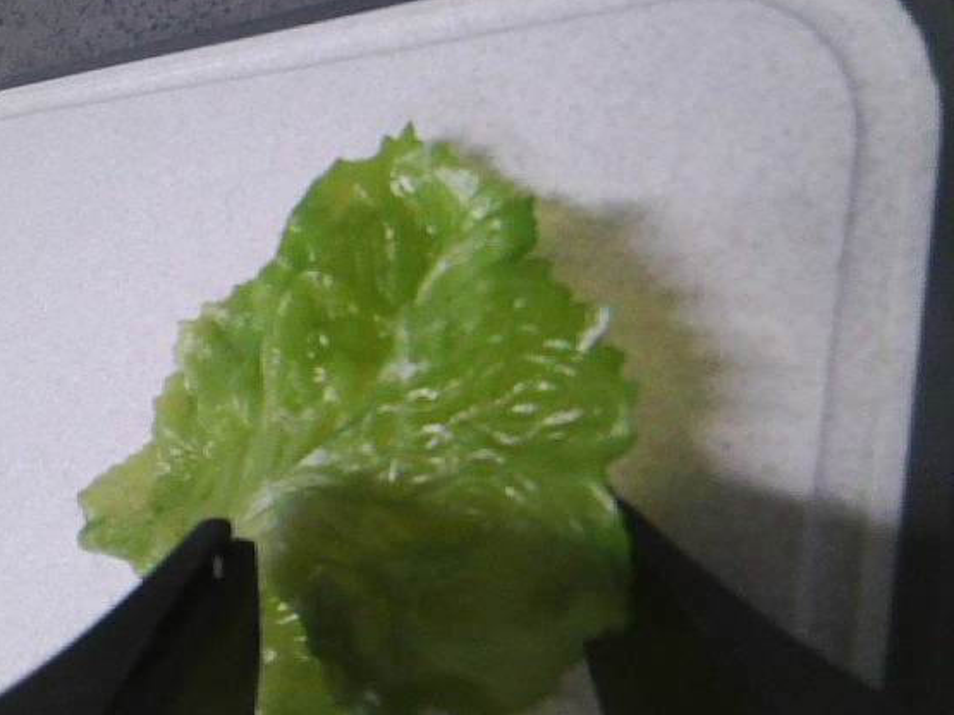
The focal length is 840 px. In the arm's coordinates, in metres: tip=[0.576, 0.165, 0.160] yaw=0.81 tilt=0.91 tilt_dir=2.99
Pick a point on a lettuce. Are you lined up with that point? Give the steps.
Lettuce: pixel (397, 409)
Where the gripper would land, going straight down: (420, 575)
Error right in the image: about -0.004 m
Error up in the image: about 0.023 m
Image right, in the arm's axes = (cos(yaw), sin(yaw)) = (cos(0.81), sin(0.81)) = (0.689, 0.724)
Image up, in the arm's axes = (-sin(yaw), cos(yaw)) = (-0.724, 0.689)
Move = error right * image right + error up * image up = -0.004 * (0.689, 0.724) + 0.023 * (-0.724, 0.689) = (-0.019, 0.013) m
New position = tip + move = (0.576, 0.165) + (-0.019, 0.013) = (0.557, 0.178) m
Length of the move = sqrt((-0.019)^2 + 0.013^2) = 0.023 m
Lined up (within 0.02 m)? 0.023 >= 0.02, so no
